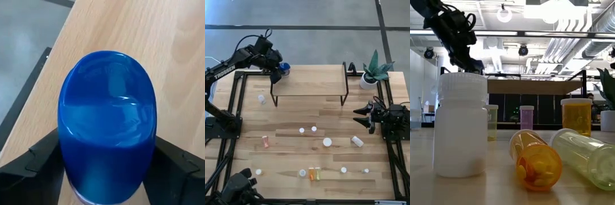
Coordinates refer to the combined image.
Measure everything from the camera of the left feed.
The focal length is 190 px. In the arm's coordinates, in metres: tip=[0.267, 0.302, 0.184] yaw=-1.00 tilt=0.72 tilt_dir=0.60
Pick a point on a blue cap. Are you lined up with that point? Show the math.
Blue cap: at (106, 123)
Going straight down, the gripper lands at: (103, 136)
Offset right in the image ≈ -0.001 m
Offset up in the image ≈ -0.003 m
Image right, in the arm's axes = (cos(yaw), sin(yaw)) = (cos(-1.00), sin(-1.00)) = (0.540, -0.841)
Image up, in the arm's axes = (-sin(yaw), cos(yaw)) = (0.841, 0.540)
Move = offset right × image right + offset up × image up = -0.001 × (0.540, -0.841) + (-0.003) × (0.841, 0.540) = (-0.003, -0.001) m
Target = tip + move = (0.267, 0.302) + (-0.003, -0.001) = (0.264, 0.301) m
Distance to move = √((-0.003)² + (-0.001)²) = 0.003 m
Lined up (within 0.02 m)? 0.003 < 0.02, so yes
